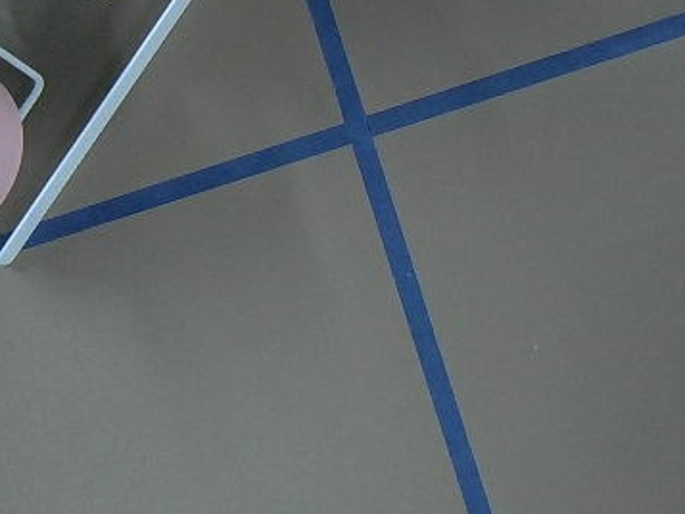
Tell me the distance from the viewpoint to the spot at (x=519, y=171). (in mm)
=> I'd say 386 millimeters.
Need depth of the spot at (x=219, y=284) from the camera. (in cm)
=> 40.1 centimeters.
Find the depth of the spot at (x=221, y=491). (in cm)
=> It's roughly 40.1 centimeters from the lens.
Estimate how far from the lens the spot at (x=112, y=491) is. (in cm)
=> 40.7 centimeters, roughly.
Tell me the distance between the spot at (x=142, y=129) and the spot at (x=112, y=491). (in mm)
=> It's about 162 millimeters.
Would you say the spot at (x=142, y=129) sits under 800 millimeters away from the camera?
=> yes
